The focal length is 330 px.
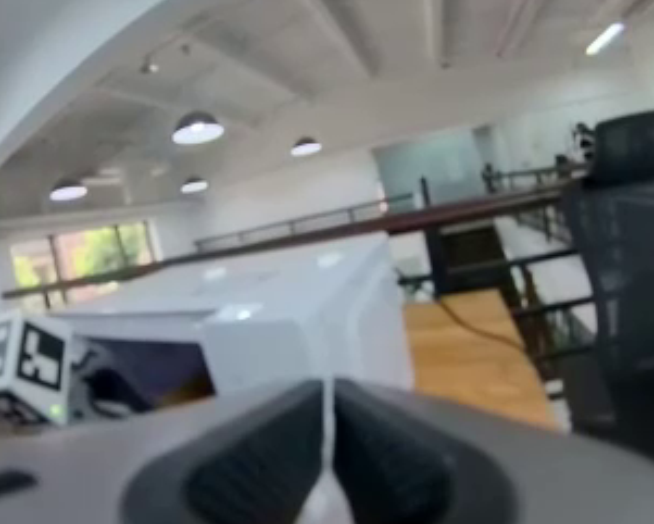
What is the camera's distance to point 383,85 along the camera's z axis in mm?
4801

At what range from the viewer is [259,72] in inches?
161.97

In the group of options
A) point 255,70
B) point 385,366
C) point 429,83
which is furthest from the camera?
point 429,83

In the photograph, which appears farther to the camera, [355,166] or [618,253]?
[355,166]

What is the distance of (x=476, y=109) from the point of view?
4539mm

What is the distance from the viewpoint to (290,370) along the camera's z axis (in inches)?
8.27

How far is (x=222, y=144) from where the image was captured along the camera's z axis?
5.580 m

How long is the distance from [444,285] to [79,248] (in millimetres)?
5790

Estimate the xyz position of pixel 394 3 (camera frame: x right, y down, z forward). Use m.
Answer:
(0.873, -3.283, 3.394)

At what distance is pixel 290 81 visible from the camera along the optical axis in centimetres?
459.4

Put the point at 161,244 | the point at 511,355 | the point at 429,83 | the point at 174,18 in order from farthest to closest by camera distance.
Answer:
the point at 161,244 > the point at 429,83 > the point at 174,18 > the point at 511,355

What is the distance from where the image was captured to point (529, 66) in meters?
4.193

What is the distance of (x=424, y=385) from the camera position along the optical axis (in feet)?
1.662

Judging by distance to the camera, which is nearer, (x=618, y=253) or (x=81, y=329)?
(x=81, y=329)

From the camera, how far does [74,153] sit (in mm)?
4238

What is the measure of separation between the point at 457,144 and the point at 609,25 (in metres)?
3.235

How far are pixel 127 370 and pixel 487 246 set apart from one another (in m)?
4.704

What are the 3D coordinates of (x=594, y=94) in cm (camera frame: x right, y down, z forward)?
(430.2, -255.4, 394.8)

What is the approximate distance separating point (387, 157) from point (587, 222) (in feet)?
15.150

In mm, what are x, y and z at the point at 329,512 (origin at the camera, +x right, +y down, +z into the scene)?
(2, 202, 236)

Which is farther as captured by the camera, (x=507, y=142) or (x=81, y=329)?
(x=507, y=142)

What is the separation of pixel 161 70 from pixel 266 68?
1472 millimetres

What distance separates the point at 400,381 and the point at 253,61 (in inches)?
185.24
